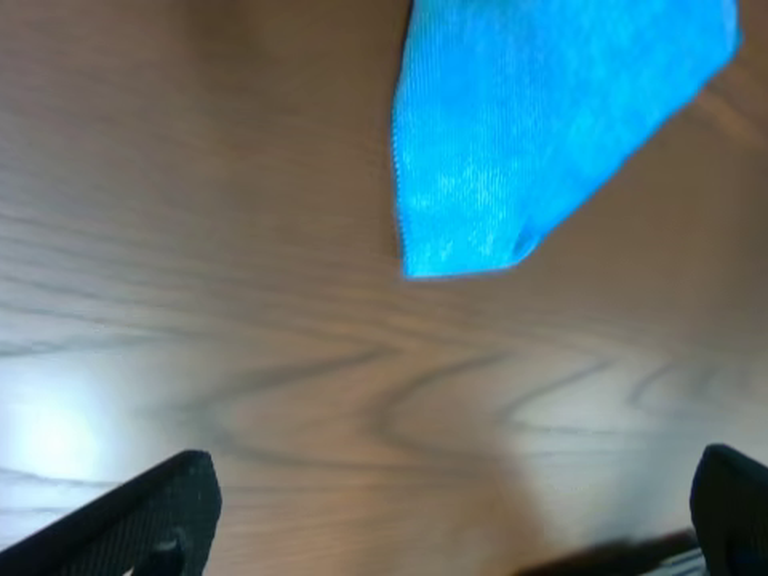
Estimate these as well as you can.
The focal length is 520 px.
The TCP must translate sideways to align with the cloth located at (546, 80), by 0.053 meters right.
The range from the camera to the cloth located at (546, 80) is 0.271 meters.
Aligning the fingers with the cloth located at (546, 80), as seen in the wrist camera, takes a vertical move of 0.051 meters up.
